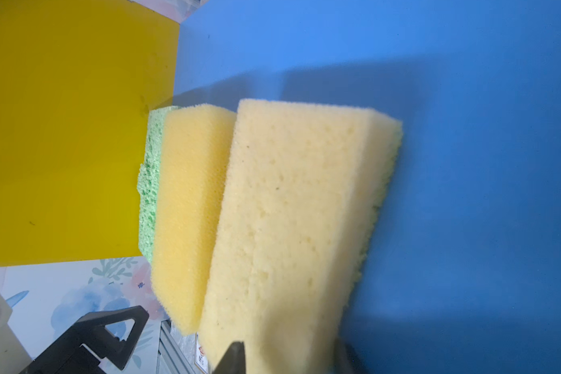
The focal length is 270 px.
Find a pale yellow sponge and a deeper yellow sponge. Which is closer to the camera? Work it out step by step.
Pale yellow sponge: at (290, 220), depth ≈ 9.0 cm
Deeper yellow sponge: at (188, 220), depth ≈ 14.1 cm
Comparison: 9.0 < 14.1
Answer: pale yellow sponge
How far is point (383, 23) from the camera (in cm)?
8.9
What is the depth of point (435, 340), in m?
0.074
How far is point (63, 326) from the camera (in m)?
0.537
